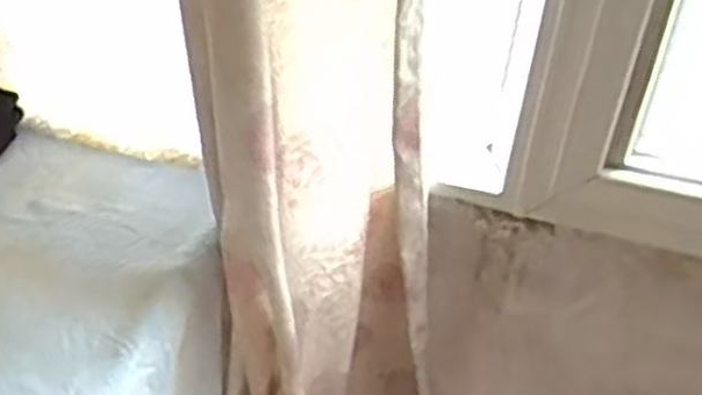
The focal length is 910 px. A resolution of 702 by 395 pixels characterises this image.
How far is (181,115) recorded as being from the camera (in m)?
1.09

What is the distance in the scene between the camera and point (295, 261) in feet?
3.34

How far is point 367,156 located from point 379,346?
34.2 centimetres

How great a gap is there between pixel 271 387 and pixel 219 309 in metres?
0.15

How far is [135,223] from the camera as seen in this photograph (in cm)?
102.2

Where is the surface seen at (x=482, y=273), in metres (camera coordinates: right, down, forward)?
(0.152, 0.090, 1.108)

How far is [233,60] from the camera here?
0.82m

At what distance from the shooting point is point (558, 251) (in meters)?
1.05

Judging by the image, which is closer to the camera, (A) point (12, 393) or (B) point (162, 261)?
(A) point (12, 393)

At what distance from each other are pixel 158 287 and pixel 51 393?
16.6 centimetres

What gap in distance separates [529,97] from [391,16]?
185mm

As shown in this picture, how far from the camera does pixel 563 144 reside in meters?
0.97

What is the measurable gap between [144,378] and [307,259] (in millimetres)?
252

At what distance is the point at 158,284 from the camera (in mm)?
923

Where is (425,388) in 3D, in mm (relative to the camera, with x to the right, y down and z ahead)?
(92, 240, 1168)

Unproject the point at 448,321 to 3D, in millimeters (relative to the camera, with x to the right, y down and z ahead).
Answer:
(118, 154, 1157)

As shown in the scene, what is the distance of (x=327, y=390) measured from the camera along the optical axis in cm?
114.9

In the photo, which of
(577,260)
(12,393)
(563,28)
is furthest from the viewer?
(577,260)

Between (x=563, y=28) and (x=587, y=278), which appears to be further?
(x=587, y=278)

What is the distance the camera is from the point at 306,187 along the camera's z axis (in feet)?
3.21

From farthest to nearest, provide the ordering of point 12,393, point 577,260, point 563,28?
point 577,260, point 563,28, point 12,393

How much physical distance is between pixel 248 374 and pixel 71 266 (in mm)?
260
